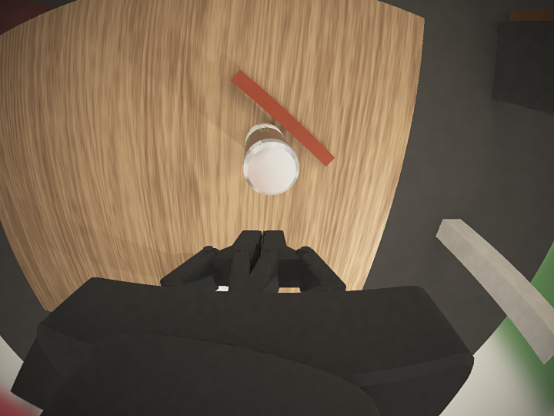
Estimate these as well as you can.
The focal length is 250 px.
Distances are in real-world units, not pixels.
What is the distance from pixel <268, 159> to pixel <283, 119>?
125 mm
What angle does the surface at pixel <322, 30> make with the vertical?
90°
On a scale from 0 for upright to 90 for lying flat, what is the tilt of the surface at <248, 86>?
90°
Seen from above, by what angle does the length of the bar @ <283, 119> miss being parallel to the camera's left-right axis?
43°
